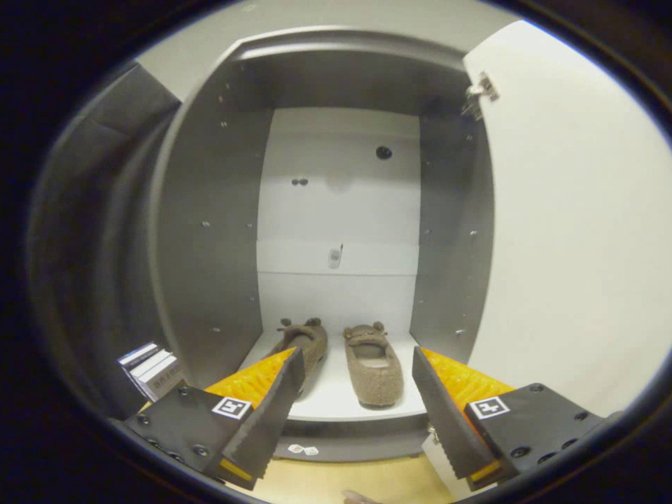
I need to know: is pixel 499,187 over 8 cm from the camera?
Yes
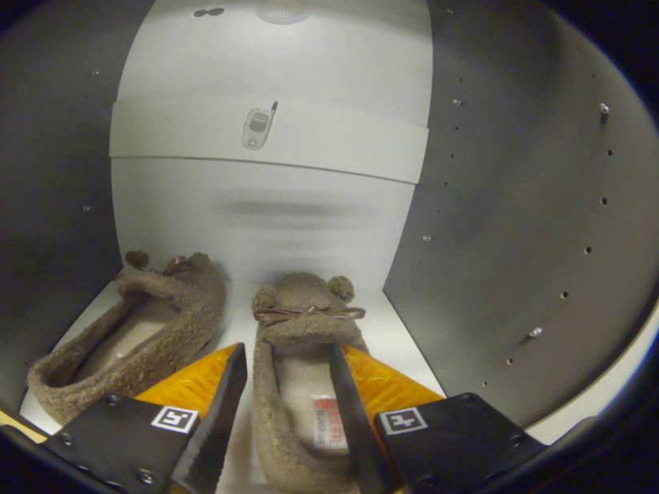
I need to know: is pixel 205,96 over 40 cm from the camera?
No
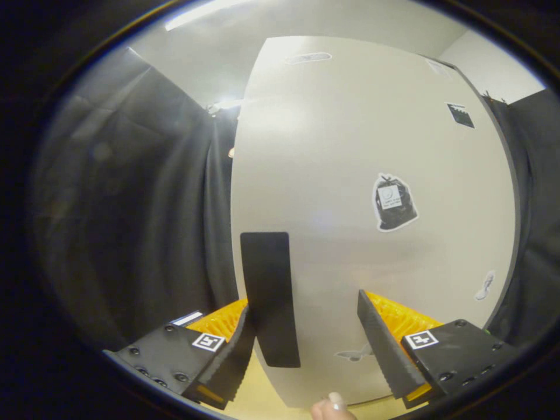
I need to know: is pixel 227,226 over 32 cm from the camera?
Yes
